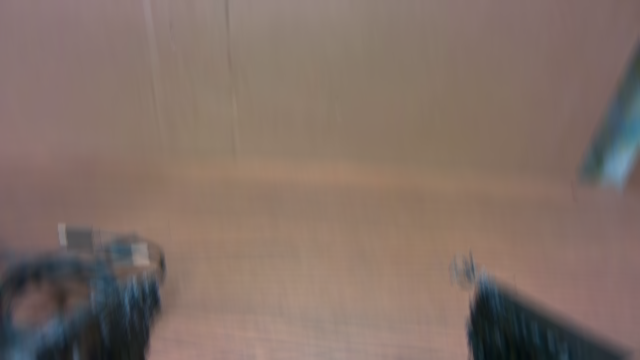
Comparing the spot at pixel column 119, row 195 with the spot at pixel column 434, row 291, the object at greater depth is the spot at pixel column 119, row 195.
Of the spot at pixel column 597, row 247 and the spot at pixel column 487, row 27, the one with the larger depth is the spot at pixel column 487, row 27.
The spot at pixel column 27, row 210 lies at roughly 18.0 in from the camera.
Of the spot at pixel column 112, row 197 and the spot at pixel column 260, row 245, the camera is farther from the spot at pixel column 112, row 197.
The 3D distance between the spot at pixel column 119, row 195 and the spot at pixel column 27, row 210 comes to 4.5 in.
